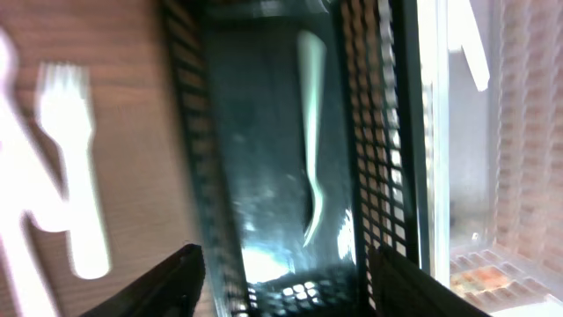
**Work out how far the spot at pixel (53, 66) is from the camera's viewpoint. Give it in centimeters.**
Maybe 19.5cm.

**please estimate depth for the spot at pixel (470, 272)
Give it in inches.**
9.6in or so.

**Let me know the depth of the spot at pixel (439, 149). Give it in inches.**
The camera is 6.1in from the spot at pixel (439, 149).

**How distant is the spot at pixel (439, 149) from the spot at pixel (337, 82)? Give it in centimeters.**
roughly 9.7cm

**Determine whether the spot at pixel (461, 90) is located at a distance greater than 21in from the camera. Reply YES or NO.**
NO

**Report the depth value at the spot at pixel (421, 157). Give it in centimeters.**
15.8cm or so.

